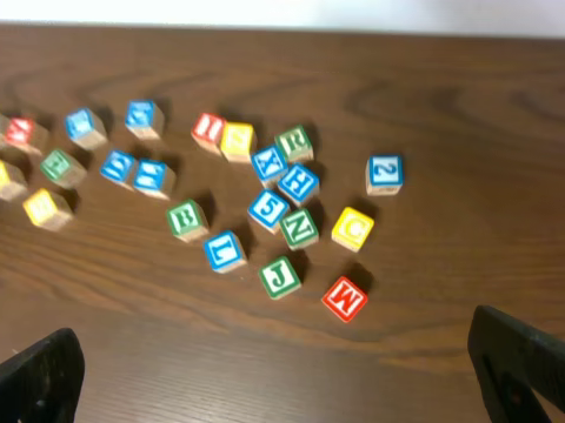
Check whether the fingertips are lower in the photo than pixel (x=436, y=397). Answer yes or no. No.
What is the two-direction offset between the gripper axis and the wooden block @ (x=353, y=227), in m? 0.083 to the right and 0.090 down
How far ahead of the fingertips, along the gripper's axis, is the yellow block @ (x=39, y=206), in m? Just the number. 0.304
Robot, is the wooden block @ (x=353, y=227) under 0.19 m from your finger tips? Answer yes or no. No.
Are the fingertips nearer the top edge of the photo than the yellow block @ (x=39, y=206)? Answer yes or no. No.
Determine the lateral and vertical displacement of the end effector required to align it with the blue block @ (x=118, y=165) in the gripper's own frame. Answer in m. 0.157 to the left and 0.055 down
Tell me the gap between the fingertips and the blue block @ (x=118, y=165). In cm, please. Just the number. 36.0
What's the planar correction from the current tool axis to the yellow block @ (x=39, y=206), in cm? 24.5 to the left and 9.7 down
